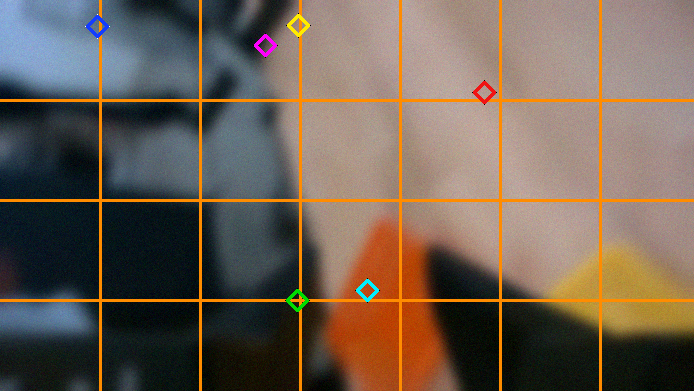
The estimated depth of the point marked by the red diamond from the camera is 0.354 meters.
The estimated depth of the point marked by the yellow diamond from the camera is 0.637 meters.
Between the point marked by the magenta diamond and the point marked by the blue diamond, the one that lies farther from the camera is the point marked by the blue diamond.
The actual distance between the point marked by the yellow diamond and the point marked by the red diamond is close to 0.416 meters.
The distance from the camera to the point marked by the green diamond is 0.073 meters.
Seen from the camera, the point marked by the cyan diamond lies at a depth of 0.386 meters.
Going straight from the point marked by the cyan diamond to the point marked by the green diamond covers 0.325 meters.
